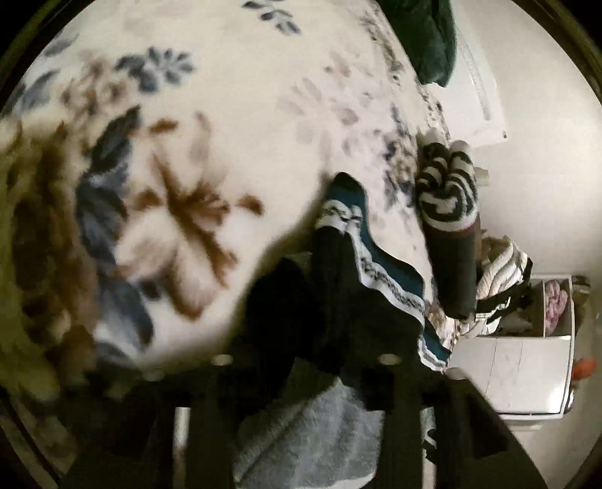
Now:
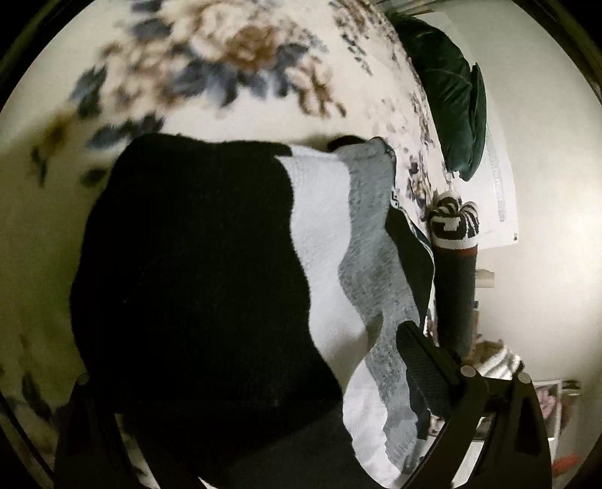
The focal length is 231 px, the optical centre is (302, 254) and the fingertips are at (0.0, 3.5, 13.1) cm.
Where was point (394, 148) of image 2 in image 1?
[359, 150]
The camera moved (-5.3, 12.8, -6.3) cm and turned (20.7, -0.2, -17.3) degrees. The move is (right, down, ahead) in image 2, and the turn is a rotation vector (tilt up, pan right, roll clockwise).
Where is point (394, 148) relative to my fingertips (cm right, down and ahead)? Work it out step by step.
Match in image 1: (359, 150)
Lens distortion: too large to triangulate
Depth ≈ 25.8 cm
Right of the camera ≈ 11.9 cm
Down from the camera ≈ -13.6 cm
From the fingertips = (right, down, depth) − fingertips = (11.9, -13.6, 25.8) − (0.0, 3.5, 13.1) = (11.9, -17.1, 12.7) cm
If I closed now, would that point be between the fingertips? no
